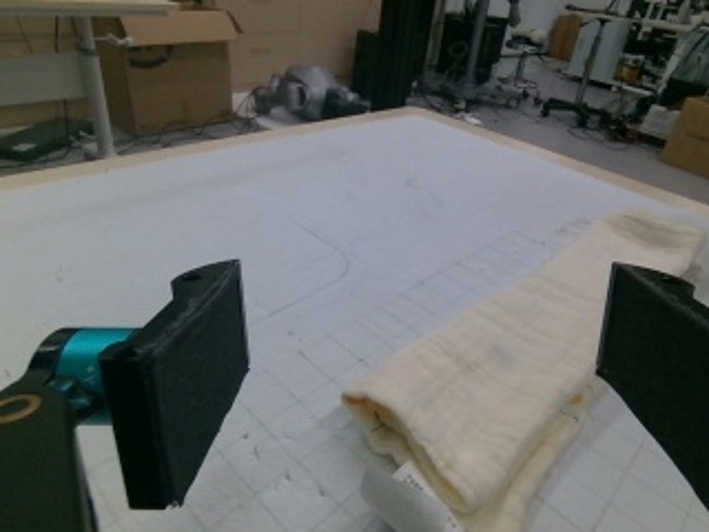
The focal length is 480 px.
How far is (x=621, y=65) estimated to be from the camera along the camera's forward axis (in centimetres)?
394.8

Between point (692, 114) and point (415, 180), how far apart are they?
2.870 meters

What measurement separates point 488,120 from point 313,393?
3.320 meters

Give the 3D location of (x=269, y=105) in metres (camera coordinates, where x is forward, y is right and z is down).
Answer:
(2.619, -0.458, -0.868)

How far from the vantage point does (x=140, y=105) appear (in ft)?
7.264

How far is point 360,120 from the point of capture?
0.633 meters

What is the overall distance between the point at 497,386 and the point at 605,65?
4507mm

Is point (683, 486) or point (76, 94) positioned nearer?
point (683, 486)

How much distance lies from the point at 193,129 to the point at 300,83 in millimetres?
590

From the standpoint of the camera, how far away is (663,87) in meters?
3.011

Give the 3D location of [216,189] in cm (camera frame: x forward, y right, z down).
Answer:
(38.7, -10.9, -6.1)

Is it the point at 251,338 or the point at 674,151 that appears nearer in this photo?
the point at 251,338

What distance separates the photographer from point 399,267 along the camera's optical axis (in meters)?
0.315

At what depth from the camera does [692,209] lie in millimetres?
496

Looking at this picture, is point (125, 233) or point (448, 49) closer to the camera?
point (125, 233)

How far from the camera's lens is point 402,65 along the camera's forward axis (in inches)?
57.05

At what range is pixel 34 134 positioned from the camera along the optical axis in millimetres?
2070
